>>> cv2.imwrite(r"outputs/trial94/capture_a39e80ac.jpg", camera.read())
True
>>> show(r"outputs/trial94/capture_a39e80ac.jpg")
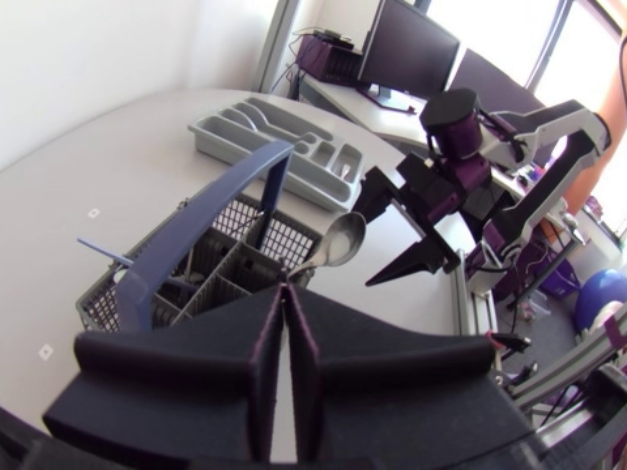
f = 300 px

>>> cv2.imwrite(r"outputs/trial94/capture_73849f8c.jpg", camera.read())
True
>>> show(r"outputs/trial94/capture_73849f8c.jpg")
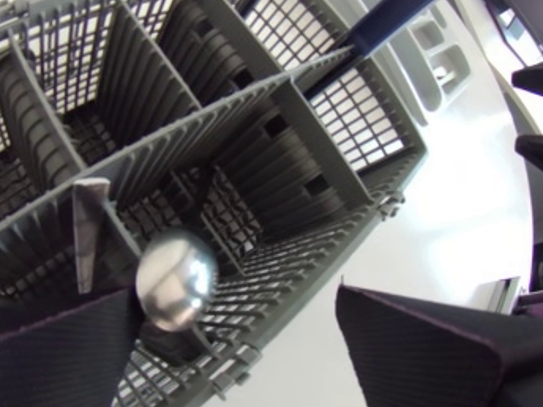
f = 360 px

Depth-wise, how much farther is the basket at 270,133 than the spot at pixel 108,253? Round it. 0.06 m.
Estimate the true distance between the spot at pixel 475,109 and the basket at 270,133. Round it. 0.55 m.
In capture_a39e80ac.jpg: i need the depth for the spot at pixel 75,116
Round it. 0.47 m.
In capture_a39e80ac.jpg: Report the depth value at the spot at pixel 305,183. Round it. 0.53 m.
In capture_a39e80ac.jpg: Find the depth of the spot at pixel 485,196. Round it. 2.28 m.
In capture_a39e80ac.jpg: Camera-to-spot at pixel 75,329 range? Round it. 0.25 m.
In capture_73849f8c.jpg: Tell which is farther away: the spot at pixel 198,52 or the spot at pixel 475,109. The spot at pixel 475,109.
